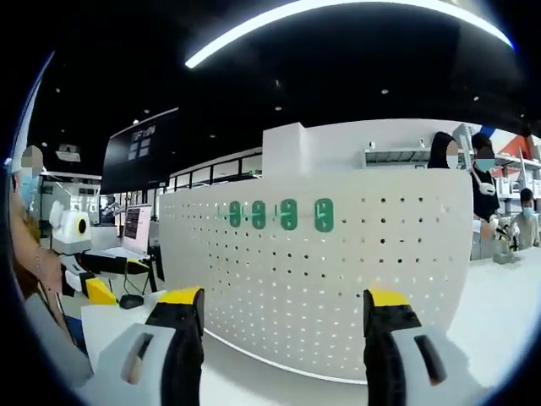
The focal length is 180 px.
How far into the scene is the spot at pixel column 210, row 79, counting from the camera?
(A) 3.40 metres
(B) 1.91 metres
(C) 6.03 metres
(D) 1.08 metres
B
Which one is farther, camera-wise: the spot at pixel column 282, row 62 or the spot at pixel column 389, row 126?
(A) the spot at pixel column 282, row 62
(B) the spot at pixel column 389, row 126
B
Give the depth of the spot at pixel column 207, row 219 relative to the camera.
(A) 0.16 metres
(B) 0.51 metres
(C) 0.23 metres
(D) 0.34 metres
D
